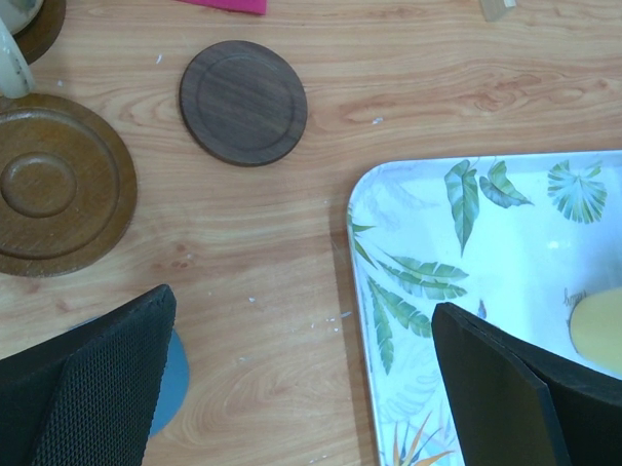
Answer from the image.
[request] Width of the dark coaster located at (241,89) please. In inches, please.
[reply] Roughly 3.5 inches.
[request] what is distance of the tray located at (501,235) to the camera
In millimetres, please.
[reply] Roughly 367 millimetres.
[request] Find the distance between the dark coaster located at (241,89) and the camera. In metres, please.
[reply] Roughly 0.308 metres.
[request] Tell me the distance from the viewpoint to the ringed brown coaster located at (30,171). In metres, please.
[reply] Roughly 0.261 metres.
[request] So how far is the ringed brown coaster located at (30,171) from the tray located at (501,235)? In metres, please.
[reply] Roughly 0.345 metres.
